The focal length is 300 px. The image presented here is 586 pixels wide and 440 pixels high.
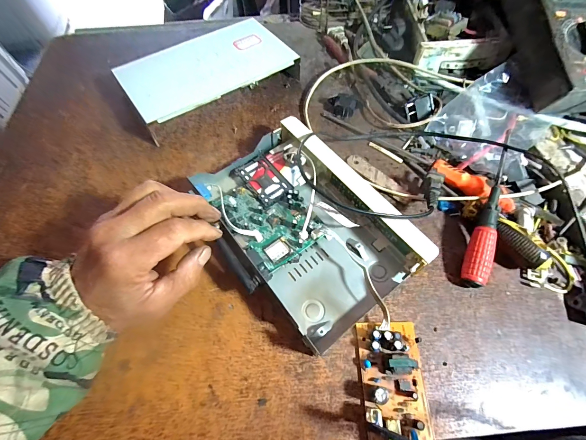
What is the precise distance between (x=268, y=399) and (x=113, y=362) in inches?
5.58

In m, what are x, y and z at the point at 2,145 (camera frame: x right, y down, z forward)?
(-0.363, -0.093, 0.376)

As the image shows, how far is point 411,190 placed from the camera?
348 mm

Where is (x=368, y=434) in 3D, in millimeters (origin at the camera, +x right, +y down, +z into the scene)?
(59, 169, 236)

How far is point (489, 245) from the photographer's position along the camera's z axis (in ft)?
0.943

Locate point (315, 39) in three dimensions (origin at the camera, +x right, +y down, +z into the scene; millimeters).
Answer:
(38, -302, 503)

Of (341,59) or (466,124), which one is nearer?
(466,124)

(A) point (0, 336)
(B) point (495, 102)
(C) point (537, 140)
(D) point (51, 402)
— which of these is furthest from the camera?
(B) point (495, 102)

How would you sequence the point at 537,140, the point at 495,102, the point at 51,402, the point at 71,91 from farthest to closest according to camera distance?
1. the point at 71,91
2. the point at 495,102
3. the point at 537,140
4. the point at 51,402

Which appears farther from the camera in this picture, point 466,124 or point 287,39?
point 287,39

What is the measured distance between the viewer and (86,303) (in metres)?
0.224

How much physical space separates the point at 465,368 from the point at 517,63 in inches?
14.80

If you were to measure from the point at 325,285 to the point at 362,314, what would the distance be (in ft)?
0.141

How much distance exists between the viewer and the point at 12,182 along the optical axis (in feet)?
1.152

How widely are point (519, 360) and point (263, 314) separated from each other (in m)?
0.229

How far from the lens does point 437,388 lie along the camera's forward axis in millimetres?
253

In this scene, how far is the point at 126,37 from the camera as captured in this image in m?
0.506

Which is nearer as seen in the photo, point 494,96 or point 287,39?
point 494,96

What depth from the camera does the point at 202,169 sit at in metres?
0.368

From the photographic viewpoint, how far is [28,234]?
323 millimetres

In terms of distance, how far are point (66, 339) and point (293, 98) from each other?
37.4 cm

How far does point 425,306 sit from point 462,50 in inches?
14.19

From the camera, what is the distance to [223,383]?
256 mm
